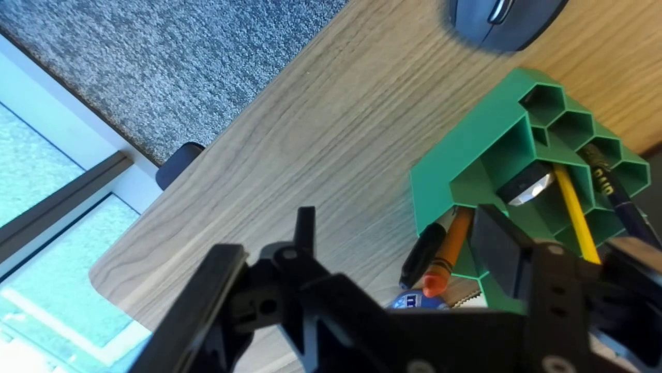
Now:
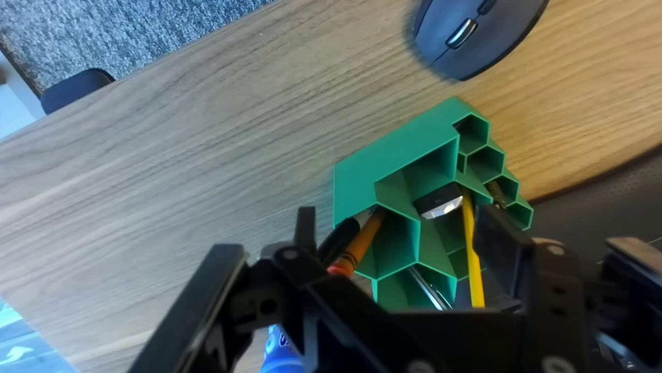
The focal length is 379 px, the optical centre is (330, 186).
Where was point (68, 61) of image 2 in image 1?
[172, 131]
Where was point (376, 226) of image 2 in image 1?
[464, 225]
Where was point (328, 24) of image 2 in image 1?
[366, 41]
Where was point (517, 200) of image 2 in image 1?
[623, 158]
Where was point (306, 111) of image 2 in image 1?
[369, 127]
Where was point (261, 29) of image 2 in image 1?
[307, 67]
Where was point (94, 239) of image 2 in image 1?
hidden
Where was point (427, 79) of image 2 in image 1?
[481, 60]
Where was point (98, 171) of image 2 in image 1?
[211, 227]
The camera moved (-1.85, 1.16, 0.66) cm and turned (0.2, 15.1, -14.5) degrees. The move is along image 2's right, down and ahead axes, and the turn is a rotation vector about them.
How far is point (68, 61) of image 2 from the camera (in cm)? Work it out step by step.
Match in image 1: (172, 131)
Lens distortion: small
Without the rotation = (172, 131) rotated by (-0.2, -15.1, 14.5) degrees = (62, 66)
Disparity in x = 62 - 68 = -6 px, too small to triangulate
Estimated depth ~ 101.9 cm
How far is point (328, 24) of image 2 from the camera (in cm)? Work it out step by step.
Match in image 1: (366, 41)
Lens distortion: small
Without the rotation = (366, 41) rotated by (-0.2, -15.1, 14.5) degrees = (302, 44)
Disparity in x = 302 - 328 = -26 px
Pixels from centre = 302 - 330 = -28 px
Depth = (focal length * move right - pixels from centre * move ahead) / disparity = (379 * (-1.85) - (-28) * 0.66) / (-26) = (-701.15 - (-18.48)) / (-26) = -682.67 / (-26) = 26.3 cm
